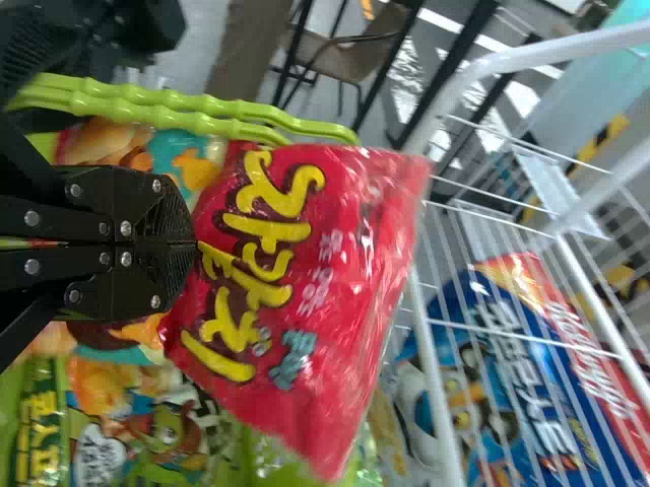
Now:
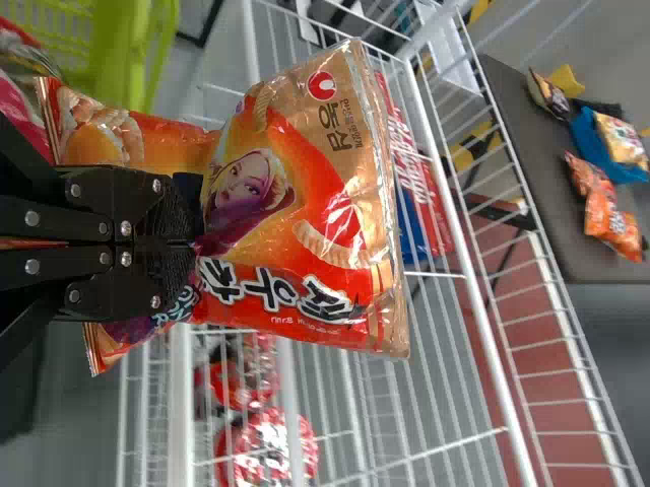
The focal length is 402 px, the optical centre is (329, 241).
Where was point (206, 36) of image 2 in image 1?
hidden
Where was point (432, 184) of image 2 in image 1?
[627, 388]
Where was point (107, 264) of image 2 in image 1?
on the gripper
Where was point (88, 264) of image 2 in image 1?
on the gripper
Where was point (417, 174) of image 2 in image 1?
[607, 376]
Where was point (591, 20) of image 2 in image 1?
out of view
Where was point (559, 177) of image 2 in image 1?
out of view
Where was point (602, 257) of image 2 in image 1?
out of view
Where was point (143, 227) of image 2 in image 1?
on the gripper
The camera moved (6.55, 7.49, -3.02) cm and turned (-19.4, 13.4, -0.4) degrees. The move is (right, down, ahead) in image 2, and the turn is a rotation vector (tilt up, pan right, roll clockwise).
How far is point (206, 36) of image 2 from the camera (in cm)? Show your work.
In image 1: hidden, so can't triangulate
Estimated depth ≈ 163.6 cm
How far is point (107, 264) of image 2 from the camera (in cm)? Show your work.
In image 1: it moves with the camera, so can't triangulate
Estimated depth ≈ 12.3 cm
